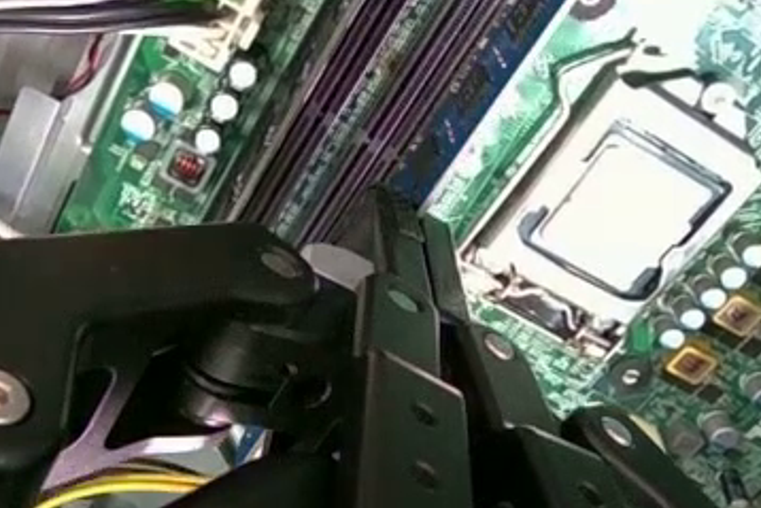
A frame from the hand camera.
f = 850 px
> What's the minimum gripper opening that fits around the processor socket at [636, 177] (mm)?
Approx. 58 mm.
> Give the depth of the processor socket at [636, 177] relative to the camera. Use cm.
Approx. 19.9 cm.
